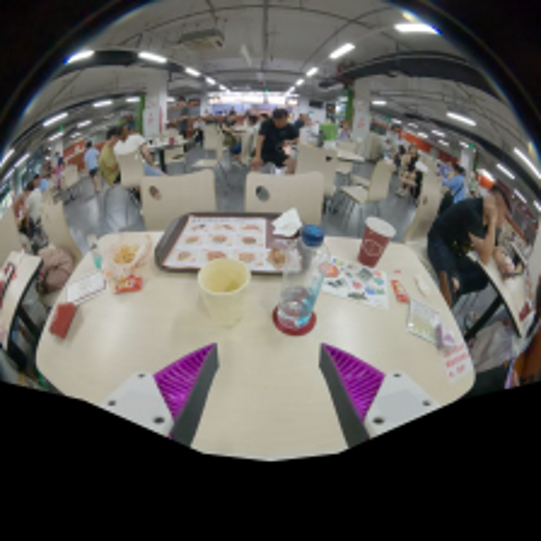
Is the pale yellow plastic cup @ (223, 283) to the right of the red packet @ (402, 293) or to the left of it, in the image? left
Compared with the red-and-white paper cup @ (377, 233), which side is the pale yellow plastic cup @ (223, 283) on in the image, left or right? left
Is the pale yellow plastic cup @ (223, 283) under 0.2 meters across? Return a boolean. true
